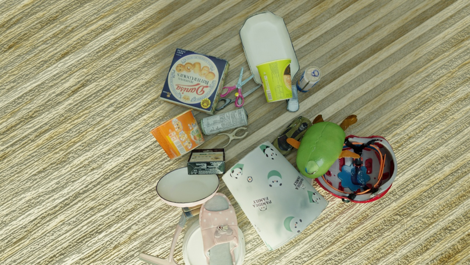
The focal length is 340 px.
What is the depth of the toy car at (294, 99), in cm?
111.9
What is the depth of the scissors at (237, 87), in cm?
110.0
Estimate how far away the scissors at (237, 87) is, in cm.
111.1
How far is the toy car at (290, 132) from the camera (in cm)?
110.3
